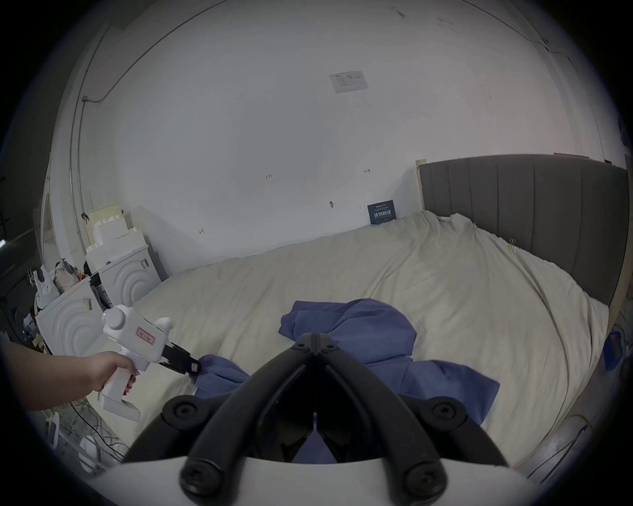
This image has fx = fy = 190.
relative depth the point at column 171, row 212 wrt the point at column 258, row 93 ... 29.8 centimetres.
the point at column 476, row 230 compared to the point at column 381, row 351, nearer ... The point at column 381, row 351.
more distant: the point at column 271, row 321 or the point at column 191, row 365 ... The point at column 271, row 321.
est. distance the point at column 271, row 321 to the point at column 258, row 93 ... 133.4 centimetres.
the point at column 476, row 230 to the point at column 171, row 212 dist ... 189.5 centimetres.
